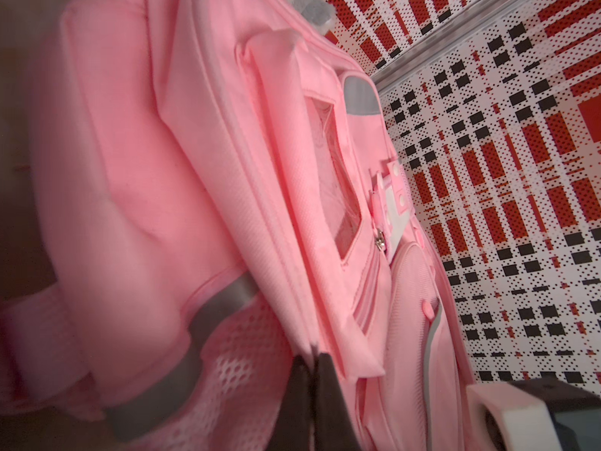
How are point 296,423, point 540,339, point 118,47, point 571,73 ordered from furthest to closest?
point 540,339 → point 571,73 → point 118,47 → point 296,423

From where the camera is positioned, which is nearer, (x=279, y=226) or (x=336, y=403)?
(x=336, y=403)

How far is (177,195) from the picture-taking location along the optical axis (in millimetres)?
87

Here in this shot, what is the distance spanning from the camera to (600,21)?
0.391m

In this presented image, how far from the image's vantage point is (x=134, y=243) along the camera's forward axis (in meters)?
0.077

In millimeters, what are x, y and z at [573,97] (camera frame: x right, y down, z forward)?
(465, -204, 415)

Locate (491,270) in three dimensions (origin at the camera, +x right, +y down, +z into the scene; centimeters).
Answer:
(38.6, 8.4, 50.1)

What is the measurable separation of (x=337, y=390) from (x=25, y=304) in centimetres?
10.1

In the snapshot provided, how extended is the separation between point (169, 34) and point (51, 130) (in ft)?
0.160

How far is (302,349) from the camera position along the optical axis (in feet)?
0.288

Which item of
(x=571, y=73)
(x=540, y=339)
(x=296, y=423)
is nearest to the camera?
(x=296, y=423)

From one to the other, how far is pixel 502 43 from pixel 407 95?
0.586ft

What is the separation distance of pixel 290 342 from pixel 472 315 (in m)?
0.585

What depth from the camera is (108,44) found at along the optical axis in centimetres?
8.4

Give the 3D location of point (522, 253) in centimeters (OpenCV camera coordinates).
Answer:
(42.1, 4.9, 46.9)

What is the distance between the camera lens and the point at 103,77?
8.1 centimetres

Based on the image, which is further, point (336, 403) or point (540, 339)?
point (540, 339)

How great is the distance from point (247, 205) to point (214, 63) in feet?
0.150

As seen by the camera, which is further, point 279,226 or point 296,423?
point 279,226

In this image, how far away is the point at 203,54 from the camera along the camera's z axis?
0.278ft

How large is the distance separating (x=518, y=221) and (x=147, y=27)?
606mm

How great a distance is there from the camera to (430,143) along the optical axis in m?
0.553

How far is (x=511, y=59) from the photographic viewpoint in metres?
0.460
